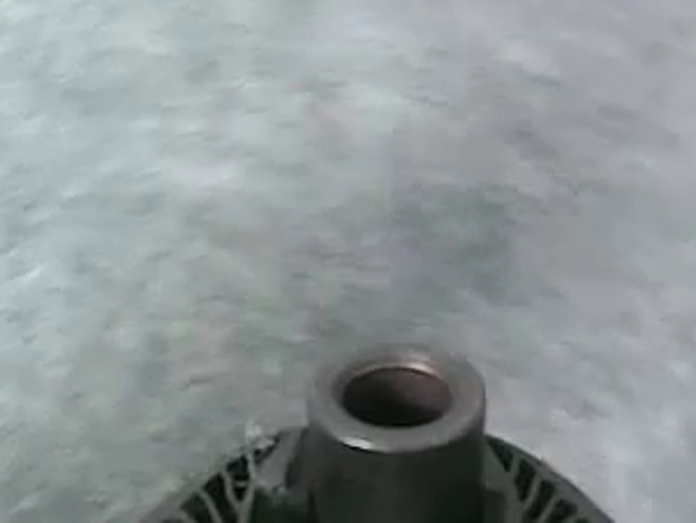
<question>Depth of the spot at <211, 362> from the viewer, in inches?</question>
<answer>10.2 in</answer>
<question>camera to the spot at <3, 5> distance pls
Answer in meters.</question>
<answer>0.327 m</answer>
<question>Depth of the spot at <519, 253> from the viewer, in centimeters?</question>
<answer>25.5 cm</answer>
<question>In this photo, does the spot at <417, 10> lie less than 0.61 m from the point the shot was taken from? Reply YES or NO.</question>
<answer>YES</answer>
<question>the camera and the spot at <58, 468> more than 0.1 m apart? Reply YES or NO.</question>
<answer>YES</answer>
